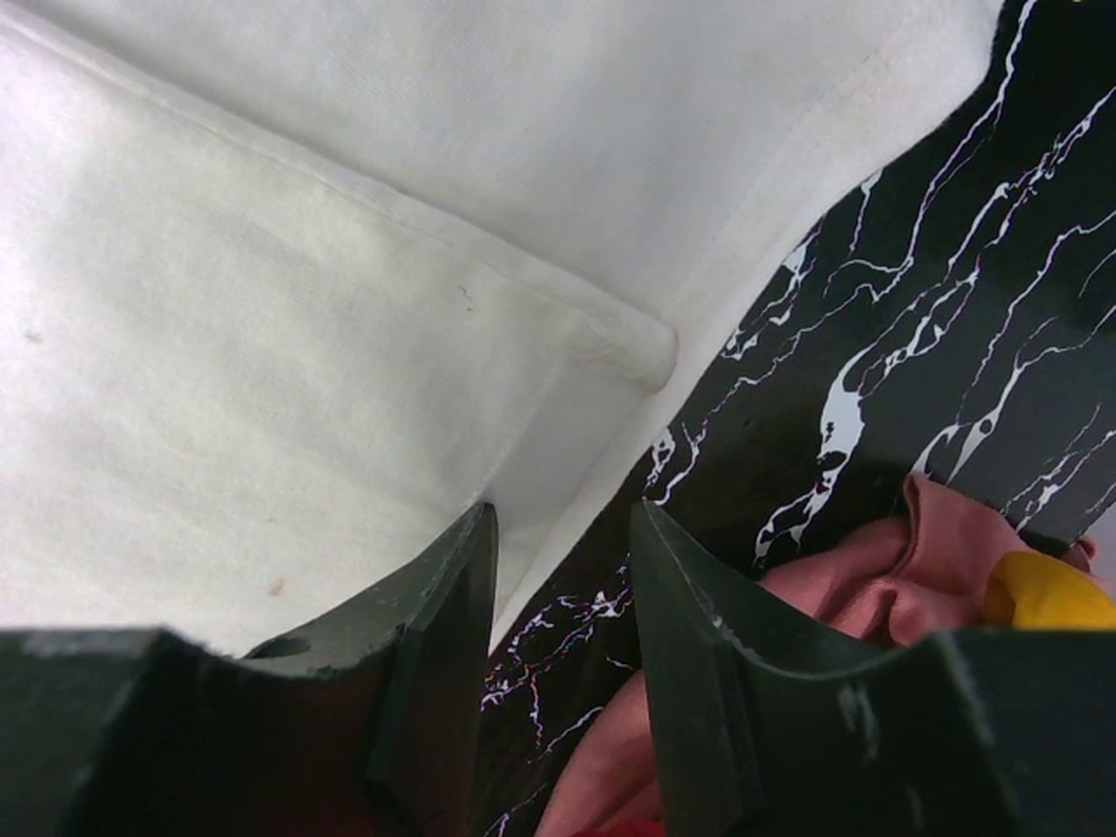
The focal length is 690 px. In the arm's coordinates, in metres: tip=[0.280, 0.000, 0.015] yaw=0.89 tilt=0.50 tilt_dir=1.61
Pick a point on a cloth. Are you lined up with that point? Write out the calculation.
Cloth: pixel (358, 269)
Spot straight below the gripper: (543, 494)
Offset right in the image ≈ -0.032 m
Offset up in the image ≈ 0.057 m
Image right, in the arm's axes = (cos(yaw), sin(yaw)) = (cos(0.89), sin(0.89)) = (0.629, 0.777)
Image up, in the arm's axes = (-sin(yaw), cos(yaw)) = (-0.777, 0.629)
Move = offset right * image right + offset up * image up = -0.032 * (0.629, 0.777) + 0.057 * (-0.777, 0.629) = (-0.064, 0.011) m
Goal = tip + move = (0.280, 0.000) + (-0.064, 0.011) = (0.216, 0.011) m
Length of the move = sqrt((-0.064)^2 + 0.011^2) = 0.065 m
Lined up (within 0.02 m)? 0.065 >= 0.02, so no
